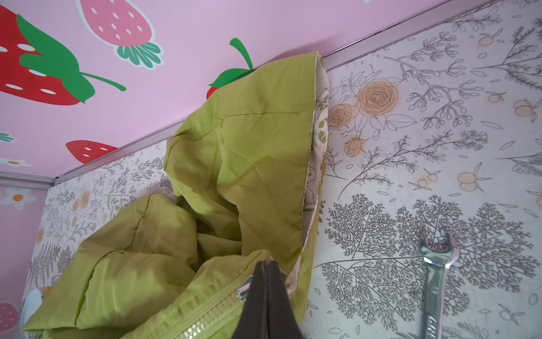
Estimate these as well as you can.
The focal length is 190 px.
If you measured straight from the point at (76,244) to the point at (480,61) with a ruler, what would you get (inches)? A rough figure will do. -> Around 28 inches.
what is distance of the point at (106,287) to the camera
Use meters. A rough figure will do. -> Around 0.17 meters.
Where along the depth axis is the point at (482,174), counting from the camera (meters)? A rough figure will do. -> Around 0.16 meters.
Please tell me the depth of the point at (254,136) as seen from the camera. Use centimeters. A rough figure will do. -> Around 22 centimeters.
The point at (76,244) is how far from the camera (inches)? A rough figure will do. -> Around 16 inches.
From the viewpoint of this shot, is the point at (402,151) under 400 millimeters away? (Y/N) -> Y.
